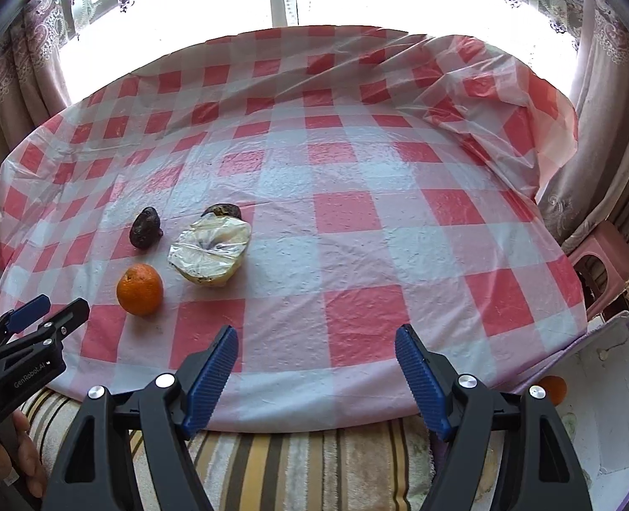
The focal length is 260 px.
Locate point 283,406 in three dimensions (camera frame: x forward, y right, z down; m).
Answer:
(0.132, -0.018, 0.087)

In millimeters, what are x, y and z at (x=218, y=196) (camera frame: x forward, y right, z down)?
(261, -103, -64)

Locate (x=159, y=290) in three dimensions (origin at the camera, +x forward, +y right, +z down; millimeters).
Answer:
(172, -119, 26)

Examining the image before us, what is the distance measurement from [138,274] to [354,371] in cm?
16.7

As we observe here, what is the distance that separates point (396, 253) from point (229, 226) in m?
0.132

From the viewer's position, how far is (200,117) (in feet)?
1.389

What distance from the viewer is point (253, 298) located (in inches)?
7.11

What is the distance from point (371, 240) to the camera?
0.684ft

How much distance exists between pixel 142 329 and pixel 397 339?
18.4 cm

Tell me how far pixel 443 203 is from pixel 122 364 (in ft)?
1.060

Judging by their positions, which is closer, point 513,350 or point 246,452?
point 246,452

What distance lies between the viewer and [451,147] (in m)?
0.314

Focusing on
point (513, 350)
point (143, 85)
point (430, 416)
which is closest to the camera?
point (430, 416)

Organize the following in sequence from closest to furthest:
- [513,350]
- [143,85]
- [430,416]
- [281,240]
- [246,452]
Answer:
1. [430,416]
2. [246,452]
3. [513,350]
4. [281,240]
5. [143,85]

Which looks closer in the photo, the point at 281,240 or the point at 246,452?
the point at 246,452

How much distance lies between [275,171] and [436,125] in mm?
276

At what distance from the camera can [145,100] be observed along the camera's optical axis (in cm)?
40.9

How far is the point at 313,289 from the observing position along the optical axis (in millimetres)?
183

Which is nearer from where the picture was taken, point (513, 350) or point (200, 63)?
point (513, 350)

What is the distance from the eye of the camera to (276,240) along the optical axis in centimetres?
21.5

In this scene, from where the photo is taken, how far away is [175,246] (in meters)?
0.178

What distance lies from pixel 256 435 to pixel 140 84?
67.5cm

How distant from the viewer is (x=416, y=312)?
6.53 inches
